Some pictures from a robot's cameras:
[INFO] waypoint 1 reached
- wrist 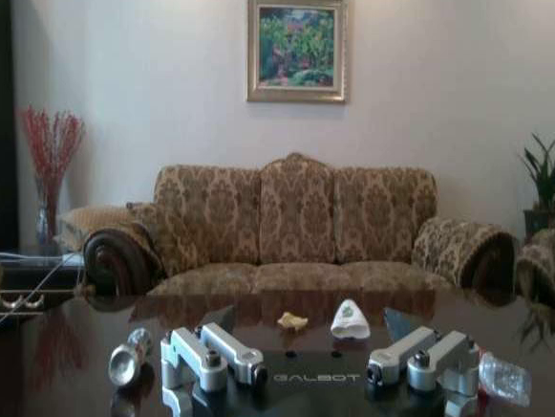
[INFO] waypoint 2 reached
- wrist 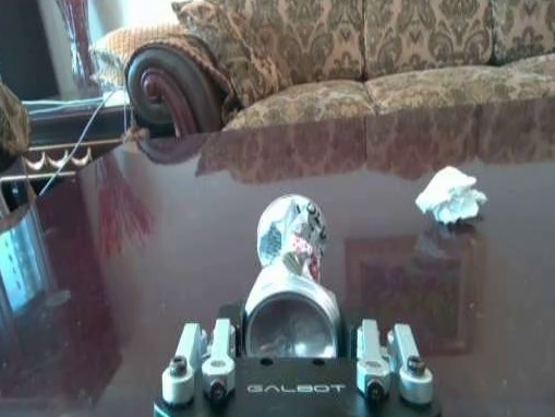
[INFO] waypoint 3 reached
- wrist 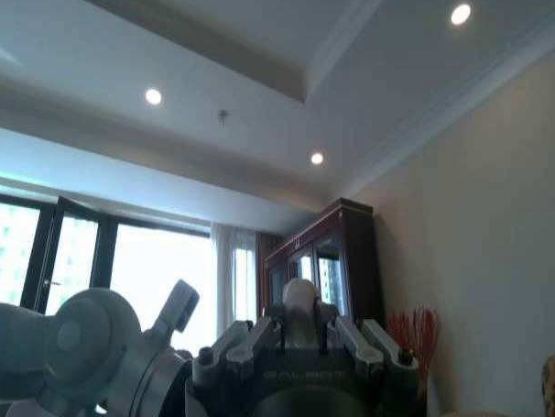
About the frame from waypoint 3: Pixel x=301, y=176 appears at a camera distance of 11.6 ft.
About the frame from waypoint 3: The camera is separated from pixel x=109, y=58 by 7.1 ft.
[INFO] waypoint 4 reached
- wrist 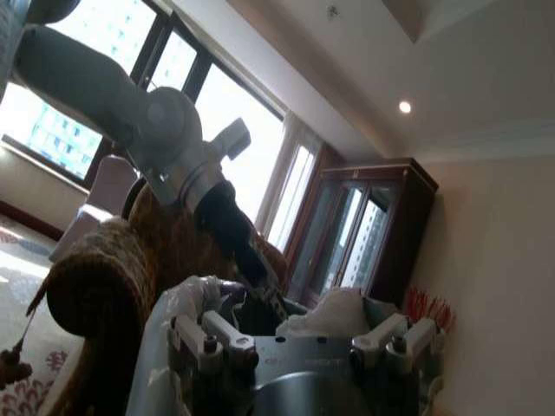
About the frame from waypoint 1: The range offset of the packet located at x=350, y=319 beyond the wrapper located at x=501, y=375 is 0.9 ft.
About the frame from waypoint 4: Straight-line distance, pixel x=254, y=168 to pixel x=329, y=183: 3.8 ft.
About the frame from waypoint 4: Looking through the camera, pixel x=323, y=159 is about 14.5 ft away.
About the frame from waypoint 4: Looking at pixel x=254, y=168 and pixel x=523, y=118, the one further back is pixel x=254, y=168.
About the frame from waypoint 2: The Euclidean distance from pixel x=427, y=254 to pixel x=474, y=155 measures 0.9 ft.
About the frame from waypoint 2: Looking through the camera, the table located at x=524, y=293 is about 0.9 ft away.
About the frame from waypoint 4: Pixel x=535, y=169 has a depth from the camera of 7.1 ft.
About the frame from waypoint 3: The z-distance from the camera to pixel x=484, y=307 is 6.7 ft.
